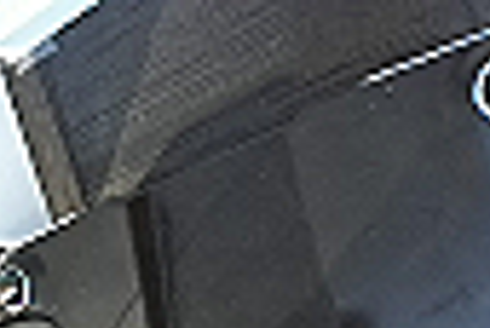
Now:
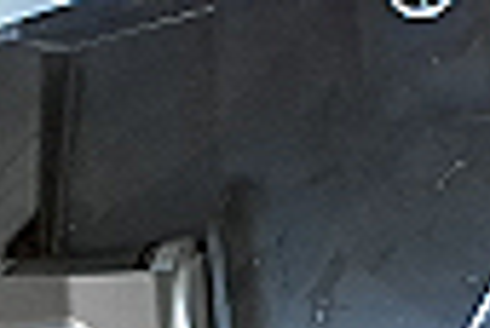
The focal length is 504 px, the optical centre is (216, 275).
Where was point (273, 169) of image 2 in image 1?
[391, 301]
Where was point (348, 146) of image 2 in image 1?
[470, 268]
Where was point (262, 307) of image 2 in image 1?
out of view
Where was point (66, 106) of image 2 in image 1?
[158, 250]
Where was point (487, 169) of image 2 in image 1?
out of view
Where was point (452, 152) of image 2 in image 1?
out of view
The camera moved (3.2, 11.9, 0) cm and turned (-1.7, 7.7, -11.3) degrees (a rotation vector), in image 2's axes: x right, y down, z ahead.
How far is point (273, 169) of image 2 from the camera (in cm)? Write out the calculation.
Match in image 1: (391, 301)
Lens distortion: small
Without the rotation = (391, 301) rotated by (1.7, -7.7, 11.3) degrees = (312, 311)
Shift in y = 311 - 169 = 142 px
Pixels from centre = 311 - 275 = 36 px
Depth = (focal length × move down - pixels from centre × move ahead) / shift = (504 × 11.9 - 36 × 0) / 142 = (5997.6 - 0) / 142 = 5997.6 / 142 = 42.2 cm
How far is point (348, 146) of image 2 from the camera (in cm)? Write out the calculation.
Match in image 1: (470, 268)
Lens distortion: small
Without the rotation = (470, 268) rotated by (1.7, -7.7, 11.3) degrees = (388, 295)
Shift in y = 295 - 146 = 149 px
Pixels from centre = 295 - 275 = 20 px
Depth = (focal length × move down - pixels from centre × move ahead) / shift = (504 × 11.9 - 20 × 0) / 149 = (5997.6 - 0) / 149 = 5997.6 / 149 = 40.3 cm
